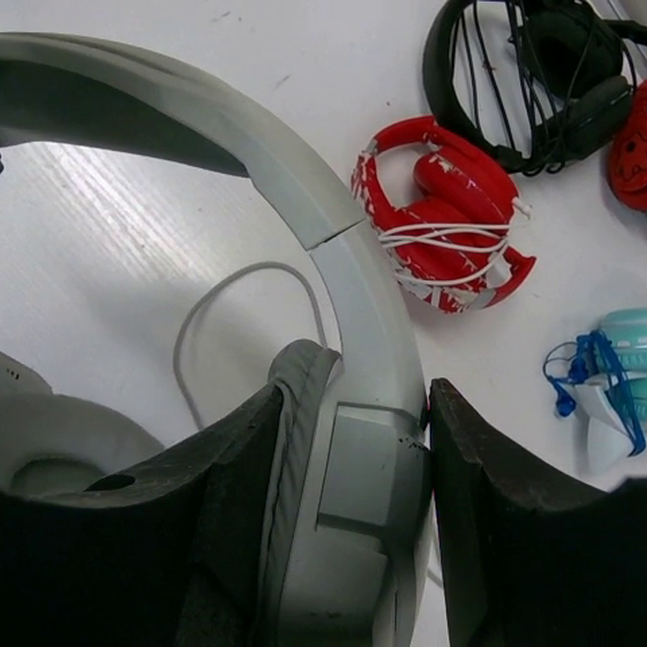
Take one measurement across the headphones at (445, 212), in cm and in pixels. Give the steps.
Real size ~ 15.8 cm
Opposite edges: (400, 122), (492, 303)
Apparent size = sqrt((492 - 400)**2 + (303 - 122)**2) = 203 px
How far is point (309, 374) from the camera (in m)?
0.132
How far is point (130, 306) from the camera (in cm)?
37.1
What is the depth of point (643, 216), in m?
0.529
